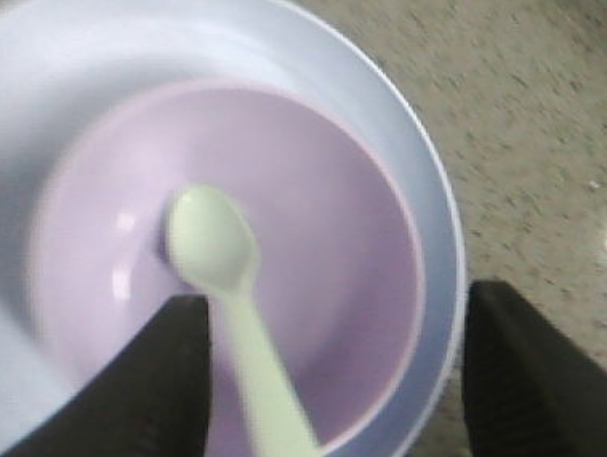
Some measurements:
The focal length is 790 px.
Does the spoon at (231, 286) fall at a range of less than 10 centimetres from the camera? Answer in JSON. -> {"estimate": false}
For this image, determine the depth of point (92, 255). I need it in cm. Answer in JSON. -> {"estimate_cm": 27.2}
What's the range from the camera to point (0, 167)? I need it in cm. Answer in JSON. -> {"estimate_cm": 28.6}
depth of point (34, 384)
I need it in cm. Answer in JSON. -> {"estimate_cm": 27.7}
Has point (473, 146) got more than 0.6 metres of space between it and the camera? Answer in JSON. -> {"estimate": false}
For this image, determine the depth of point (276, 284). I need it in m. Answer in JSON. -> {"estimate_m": 0.307}
